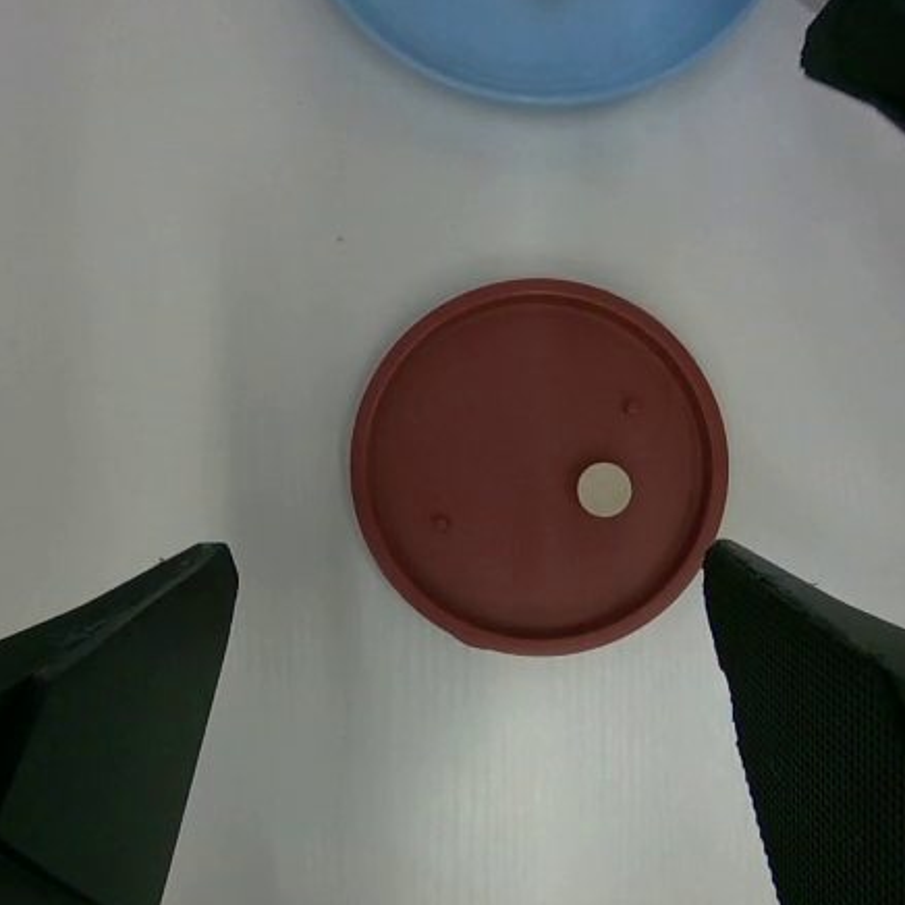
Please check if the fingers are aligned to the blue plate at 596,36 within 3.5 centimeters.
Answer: No.
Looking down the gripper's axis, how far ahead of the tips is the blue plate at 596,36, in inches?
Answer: 10.4 inches.
